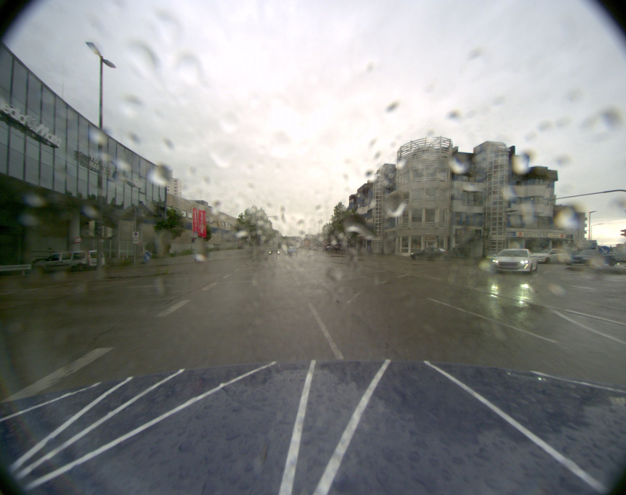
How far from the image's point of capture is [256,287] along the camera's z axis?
888cm

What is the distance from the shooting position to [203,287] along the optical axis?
8.97 metres

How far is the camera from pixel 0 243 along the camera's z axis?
21.7 metres

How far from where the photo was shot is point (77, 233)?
71.1 feet

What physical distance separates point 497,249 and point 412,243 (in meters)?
12.5

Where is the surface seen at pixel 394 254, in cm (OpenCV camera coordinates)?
(1406, 88, 3875)

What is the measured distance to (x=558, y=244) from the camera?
3726cm

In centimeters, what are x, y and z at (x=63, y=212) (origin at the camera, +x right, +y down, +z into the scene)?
(-2851, -420, 2499)

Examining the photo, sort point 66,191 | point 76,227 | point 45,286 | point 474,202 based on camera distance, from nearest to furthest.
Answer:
point 45,286
point 66,191
point 76,227
point 474,202

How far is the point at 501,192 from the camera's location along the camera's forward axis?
34.7m

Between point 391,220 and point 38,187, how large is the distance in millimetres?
45269

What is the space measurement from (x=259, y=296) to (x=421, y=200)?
3181 centimetres

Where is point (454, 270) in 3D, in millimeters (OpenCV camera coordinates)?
(9855, 1434, 15474)

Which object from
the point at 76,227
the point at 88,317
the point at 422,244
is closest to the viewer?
the point at 88,317

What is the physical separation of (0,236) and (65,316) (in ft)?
98.0

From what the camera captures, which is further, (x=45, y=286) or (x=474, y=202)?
(x=474, y=202)

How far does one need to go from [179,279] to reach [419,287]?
1144 centimetres

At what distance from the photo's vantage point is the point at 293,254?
123 ft

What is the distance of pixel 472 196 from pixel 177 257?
4549 centimetres

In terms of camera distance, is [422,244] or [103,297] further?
[422,244]

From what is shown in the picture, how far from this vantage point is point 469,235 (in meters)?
34.5

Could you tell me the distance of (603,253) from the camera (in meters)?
13.7

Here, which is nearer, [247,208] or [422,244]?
[422,244]
